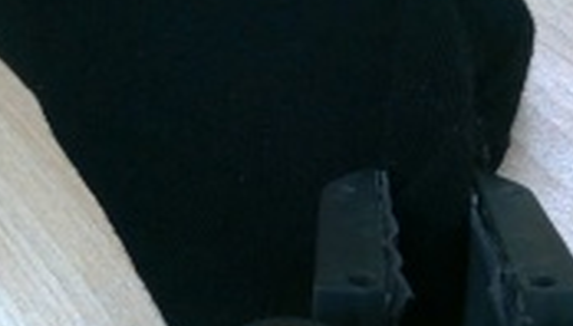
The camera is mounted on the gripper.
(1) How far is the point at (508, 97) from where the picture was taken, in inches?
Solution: about 4.4 in
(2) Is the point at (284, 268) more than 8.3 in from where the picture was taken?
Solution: no
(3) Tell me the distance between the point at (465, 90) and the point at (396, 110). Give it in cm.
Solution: about 1.4 cm
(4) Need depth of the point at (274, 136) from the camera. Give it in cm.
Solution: about 12.6 cm
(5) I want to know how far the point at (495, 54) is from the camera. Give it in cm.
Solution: about 11.0 cm
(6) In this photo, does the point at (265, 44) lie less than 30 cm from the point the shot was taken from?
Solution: yes
